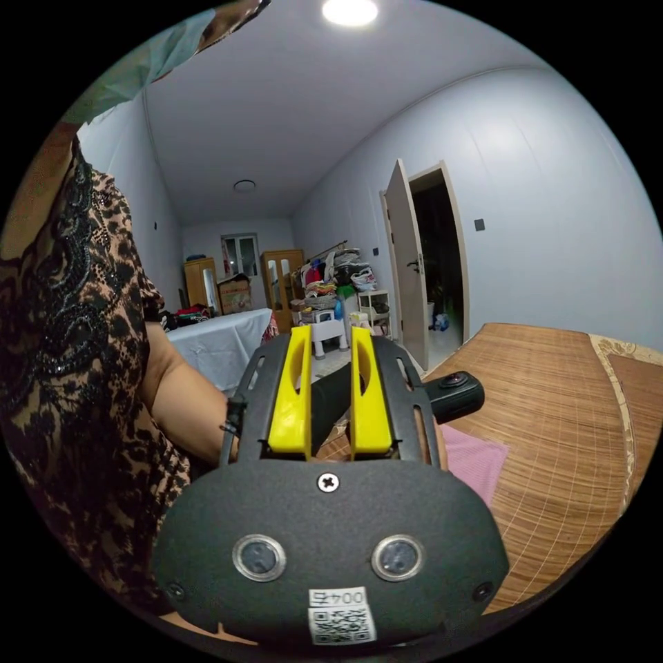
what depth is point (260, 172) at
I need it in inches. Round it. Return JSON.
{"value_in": 116}
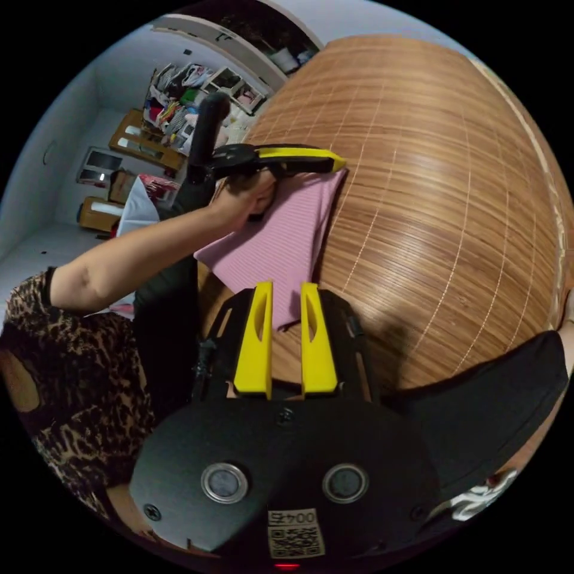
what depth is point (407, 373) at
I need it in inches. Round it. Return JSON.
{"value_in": 8}
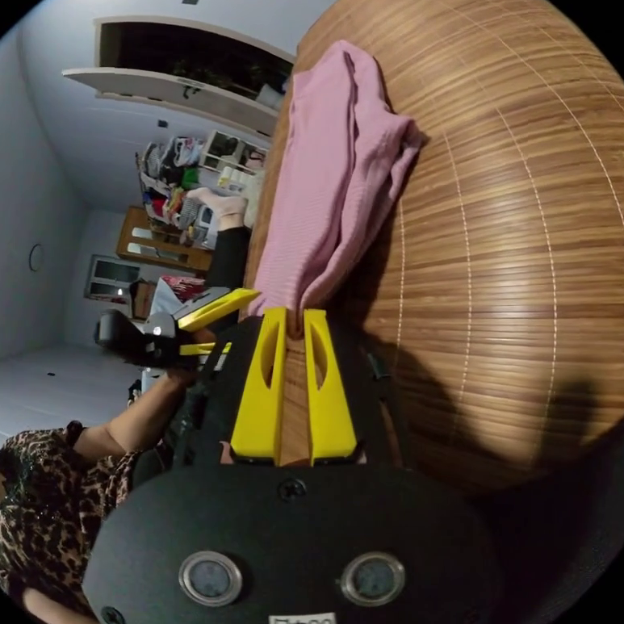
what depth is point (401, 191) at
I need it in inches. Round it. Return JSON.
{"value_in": 9}
